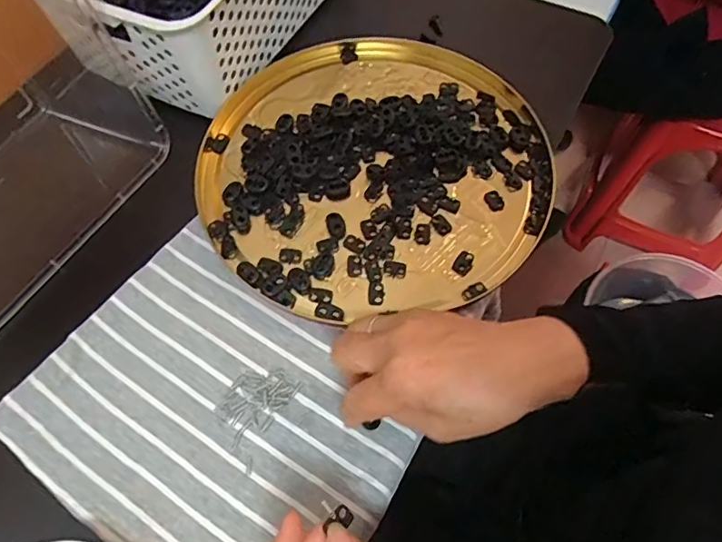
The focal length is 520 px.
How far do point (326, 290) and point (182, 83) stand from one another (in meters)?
0.229

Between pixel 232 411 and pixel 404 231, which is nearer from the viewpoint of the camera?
pixel 232 411

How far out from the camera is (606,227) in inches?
47.08

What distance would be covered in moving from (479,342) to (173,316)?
235 millimetres

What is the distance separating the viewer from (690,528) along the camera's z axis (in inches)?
15.02

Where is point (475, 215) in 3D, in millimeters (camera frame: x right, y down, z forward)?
(94, -45, 431)

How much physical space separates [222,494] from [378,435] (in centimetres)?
10.9

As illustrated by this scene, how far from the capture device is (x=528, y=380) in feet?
0.933

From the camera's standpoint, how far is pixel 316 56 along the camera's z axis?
0.521 metres

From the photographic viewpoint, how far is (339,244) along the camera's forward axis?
16.53 inches

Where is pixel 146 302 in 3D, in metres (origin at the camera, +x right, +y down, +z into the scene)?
(-0.167, 0.025, 0.403)

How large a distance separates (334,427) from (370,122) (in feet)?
0.882

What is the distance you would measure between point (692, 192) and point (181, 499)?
1.478 m

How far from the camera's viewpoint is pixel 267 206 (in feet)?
1.431

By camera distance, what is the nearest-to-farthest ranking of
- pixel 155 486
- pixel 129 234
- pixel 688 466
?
pixel 155 486, pixel 688 466, pixel 129 234

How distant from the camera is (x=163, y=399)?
36.6 cm

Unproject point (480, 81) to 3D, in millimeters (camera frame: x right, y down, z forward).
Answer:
(114, -180, 502)

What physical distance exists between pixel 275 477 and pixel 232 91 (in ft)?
1.123

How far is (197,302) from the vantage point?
0.404 metres

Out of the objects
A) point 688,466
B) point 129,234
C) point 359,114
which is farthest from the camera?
point 129,234

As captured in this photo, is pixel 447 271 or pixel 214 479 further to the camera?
pixel 447 271

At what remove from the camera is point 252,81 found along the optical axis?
0.502 meters

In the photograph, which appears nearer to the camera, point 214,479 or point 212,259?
point 214,479
